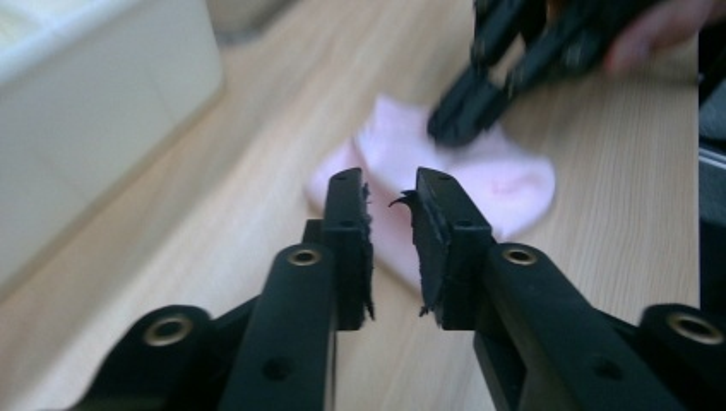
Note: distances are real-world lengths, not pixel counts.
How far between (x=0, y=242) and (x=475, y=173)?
205 mm

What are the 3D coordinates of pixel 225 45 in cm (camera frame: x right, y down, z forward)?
(-9.4, -10.9, 25.2)

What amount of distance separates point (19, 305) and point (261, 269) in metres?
0.100

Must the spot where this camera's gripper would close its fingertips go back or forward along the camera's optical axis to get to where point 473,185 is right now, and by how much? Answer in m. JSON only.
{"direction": "forward", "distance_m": 0.073}

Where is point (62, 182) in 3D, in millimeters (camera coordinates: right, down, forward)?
(-127, -10, 155)

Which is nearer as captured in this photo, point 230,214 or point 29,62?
point 29,62

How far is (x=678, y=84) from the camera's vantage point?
245 mm

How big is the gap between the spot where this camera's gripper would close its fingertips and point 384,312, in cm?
6.5

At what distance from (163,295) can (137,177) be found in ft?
0.229

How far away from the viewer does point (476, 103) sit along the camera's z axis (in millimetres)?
177

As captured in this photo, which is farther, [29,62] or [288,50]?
[288,50]

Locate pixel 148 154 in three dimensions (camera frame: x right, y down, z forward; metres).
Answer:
(-0.112, -0.026, 0.192)

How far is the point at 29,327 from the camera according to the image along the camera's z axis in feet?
0.493

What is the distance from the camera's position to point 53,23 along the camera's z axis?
0.129 meters

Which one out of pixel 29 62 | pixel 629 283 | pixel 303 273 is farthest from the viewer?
pixel 629 283

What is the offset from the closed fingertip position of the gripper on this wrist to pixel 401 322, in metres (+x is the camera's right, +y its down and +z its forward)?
(0.006, 0.047, 0.045)

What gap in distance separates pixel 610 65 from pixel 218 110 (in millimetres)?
203

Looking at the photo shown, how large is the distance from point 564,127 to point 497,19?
8.3cm

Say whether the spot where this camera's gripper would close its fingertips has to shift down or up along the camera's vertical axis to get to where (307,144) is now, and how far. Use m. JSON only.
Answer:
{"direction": "up", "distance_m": 0.036}

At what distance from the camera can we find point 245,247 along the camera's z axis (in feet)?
0.567

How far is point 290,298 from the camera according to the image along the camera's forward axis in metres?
0.061

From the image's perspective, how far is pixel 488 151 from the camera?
0.201 metres

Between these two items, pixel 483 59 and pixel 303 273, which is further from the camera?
pixel 483 59

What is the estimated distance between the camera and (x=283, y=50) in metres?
0.252

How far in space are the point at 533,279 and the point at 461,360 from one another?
10.0 centimetres

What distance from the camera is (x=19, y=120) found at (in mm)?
130

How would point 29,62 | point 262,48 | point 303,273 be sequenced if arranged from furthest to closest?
point 262,48 > point 29,62 > point 303,273
